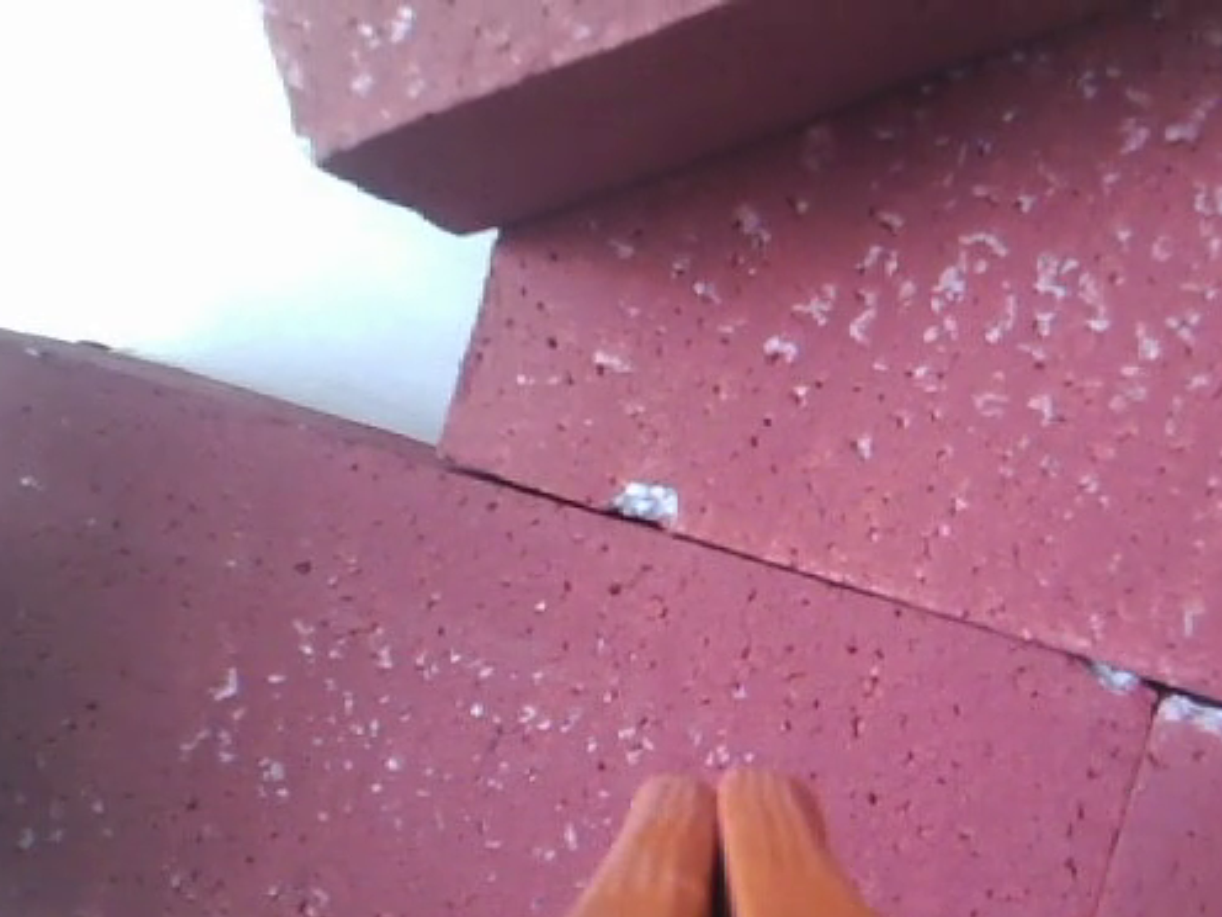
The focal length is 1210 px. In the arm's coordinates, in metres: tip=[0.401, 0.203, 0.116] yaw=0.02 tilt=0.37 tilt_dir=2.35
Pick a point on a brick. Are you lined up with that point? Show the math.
Brick: at (314, 703)
Spot straight below the gripper: (846, 693)
Error right in the image ≈ -0.095 m
Error up in the image ≈ -0.008 m
Image right, in the arm's axes = (cos(yaw), sin(yaw)) = (cos(0.02), sin(0.02)) = (1.000, 0.020)
Image up, in the arm's axes = (-sin(yaw), cos(yaw)) = (-0.020, 1.000)
Move = error right · image right + error up · image up = -0.095 · (1.000, 0.020) + (-0.008) · (-0.020, 1.000) = (-0.095, -0.010) m
Goal = tip + move = (0.401, 0.203) + (-0.095, -0.010) = (0.306, 0.193) m
Distance to move = √((-0.095)² + (-0.010)²) = 0.096 m
Lined up (within 0.02 m)? 0.096 ≥ 0.02, so no
